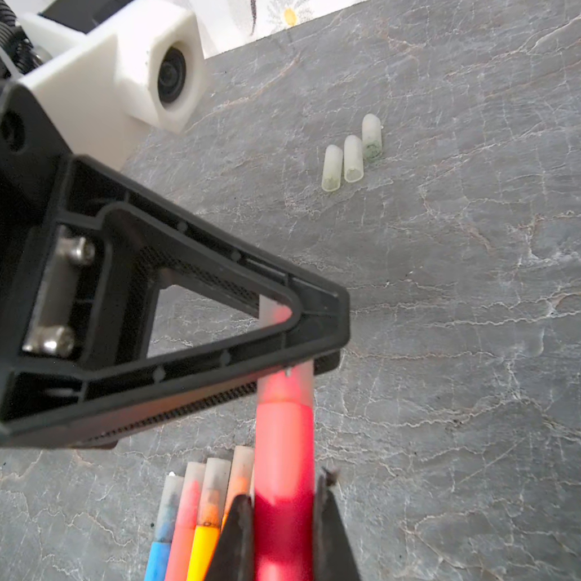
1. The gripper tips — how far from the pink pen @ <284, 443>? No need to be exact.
0.02 m
